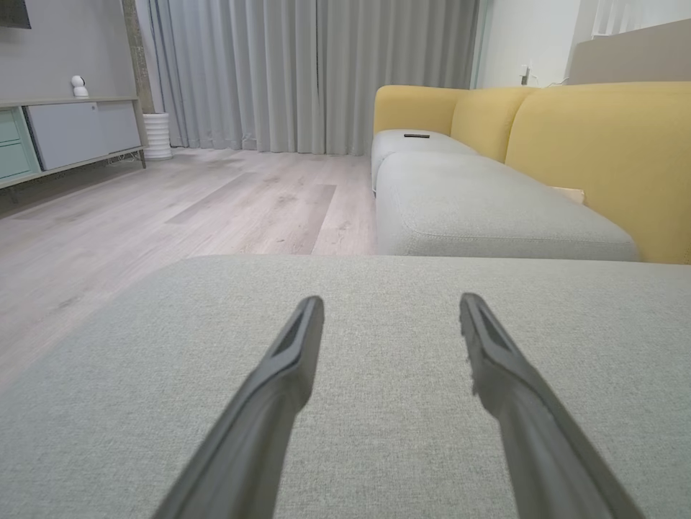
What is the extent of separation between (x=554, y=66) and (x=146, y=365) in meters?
2.253

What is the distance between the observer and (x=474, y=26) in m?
3.312

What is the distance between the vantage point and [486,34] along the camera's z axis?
298.2 cm

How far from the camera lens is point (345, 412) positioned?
0.252 meters

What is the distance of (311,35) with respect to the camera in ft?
11.317

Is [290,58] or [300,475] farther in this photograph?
[290,58]

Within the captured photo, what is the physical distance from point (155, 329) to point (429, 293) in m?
0.285

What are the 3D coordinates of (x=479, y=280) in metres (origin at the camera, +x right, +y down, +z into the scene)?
(0.169, 0.026, 0.427)

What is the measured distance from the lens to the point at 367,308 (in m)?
0.370

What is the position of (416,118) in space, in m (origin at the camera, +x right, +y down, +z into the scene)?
(0.571, -1.131, 2.812)

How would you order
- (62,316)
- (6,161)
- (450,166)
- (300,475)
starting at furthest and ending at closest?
(6,161) → (450,166) → (62,316) → (300,475)

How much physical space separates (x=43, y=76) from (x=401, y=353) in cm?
312.4

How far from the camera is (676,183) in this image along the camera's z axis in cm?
65.8

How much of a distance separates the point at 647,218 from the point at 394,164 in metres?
0.887

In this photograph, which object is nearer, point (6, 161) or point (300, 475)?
point (300, 475)

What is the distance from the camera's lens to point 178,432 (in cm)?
24.6

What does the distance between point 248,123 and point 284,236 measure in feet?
8.762

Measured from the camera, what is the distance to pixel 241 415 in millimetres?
67

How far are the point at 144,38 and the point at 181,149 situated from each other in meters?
1.021

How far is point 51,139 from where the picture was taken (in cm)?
200.7

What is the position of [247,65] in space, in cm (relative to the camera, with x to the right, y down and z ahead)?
(-94.9, -189.0, 361.1)

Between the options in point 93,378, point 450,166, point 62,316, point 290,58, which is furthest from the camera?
point 290,58

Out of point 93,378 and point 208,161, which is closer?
point 93,378
